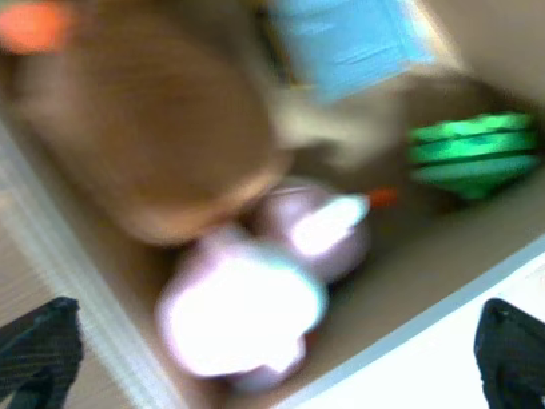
is the green toy at (472, 155) on the gripper's right side
A) No B) Yes
=> B
Measured only along the gripper's pointing direction, how far away from the fingertips is the green toy at (472, 155)?
A) 34.1 centimetres B) 20.2 centimetres C) 12.0 centimetres
=> C
